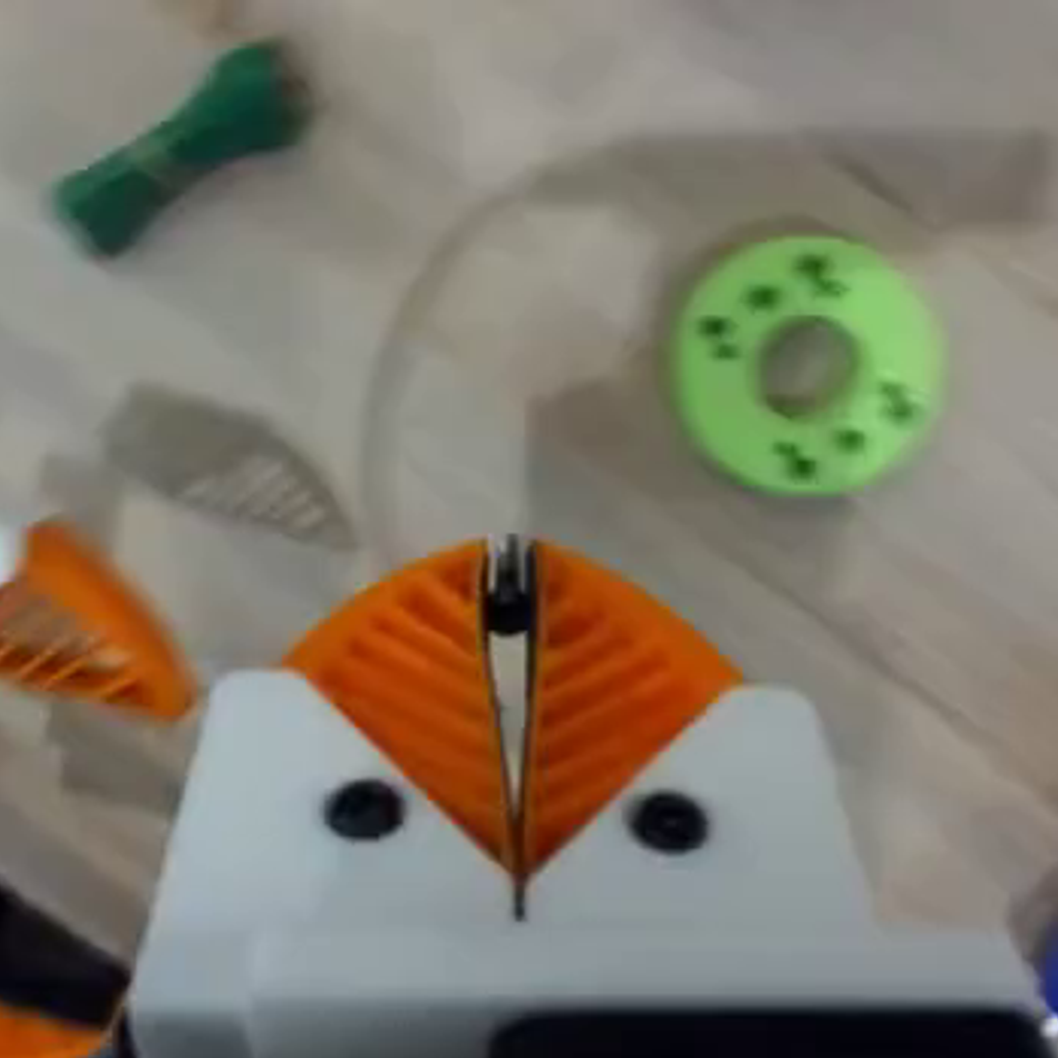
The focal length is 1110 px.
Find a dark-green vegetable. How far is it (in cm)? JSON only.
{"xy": [177, 150], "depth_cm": 37.8}
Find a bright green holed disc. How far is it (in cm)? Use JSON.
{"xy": [810, 359], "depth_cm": 39.6}
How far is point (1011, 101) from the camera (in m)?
0.373
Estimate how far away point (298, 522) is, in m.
0.432
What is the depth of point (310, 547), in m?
0.434
